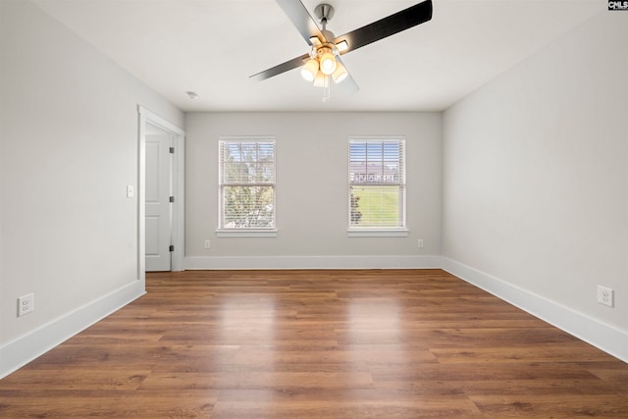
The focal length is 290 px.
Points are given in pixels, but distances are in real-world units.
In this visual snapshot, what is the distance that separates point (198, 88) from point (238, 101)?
0.60 metres

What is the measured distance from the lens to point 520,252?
2941mm

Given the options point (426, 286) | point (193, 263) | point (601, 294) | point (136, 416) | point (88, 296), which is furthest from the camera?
point (193, 263)

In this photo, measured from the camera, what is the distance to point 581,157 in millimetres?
2273

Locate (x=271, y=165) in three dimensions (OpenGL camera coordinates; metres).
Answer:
(-0.68, 0.71, -4.62)

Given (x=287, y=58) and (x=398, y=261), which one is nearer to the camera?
(x=287, y=58)

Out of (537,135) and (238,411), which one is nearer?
(238,411)

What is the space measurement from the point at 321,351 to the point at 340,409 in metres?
0.57

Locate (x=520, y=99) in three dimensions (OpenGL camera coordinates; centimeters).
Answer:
(209, 111, -292)

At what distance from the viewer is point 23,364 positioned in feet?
6.14

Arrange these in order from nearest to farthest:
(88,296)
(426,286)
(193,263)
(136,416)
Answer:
1. (136,416)
2. (88,296)
3. (426,286)
4. (193,263)

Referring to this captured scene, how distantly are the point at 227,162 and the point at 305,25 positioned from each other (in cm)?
315

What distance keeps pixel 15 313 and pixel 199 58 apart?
2.49 metres

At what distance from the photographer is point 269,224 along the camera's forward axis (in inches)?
183

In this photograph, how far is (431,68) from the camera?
3047 mm

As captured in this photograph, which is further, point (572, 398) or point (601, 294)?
point (601, 294)

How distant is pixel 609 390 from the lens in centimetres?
160

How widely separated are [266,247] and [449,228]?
2.86m

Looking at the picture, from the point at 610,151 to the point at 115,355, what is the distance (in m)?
3.76

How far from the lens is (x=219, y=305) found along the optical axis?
2975mm

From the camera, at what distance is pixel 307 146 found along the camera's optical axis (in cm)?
460

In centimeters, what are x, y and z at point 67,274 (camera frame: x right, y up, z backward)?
(-197, -52, -231)

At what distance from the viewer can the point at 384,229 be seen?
15.2ft
